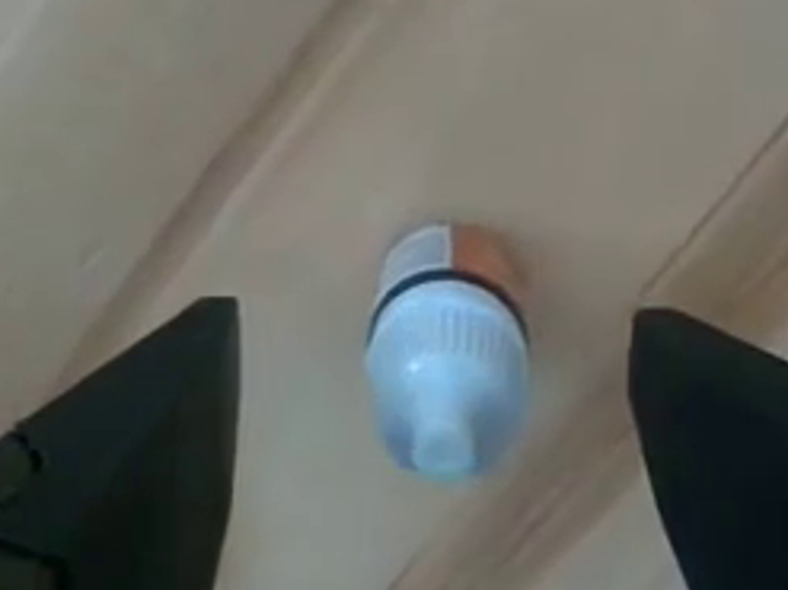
Please report the distance between the lens and the small white bottle @ <445, 349>. I need it in centimeters. Digits only. -> 11.2
Width across the small white bottle @ <445, 349>, please. I need it in centimeters. Digits only. -> 1.8
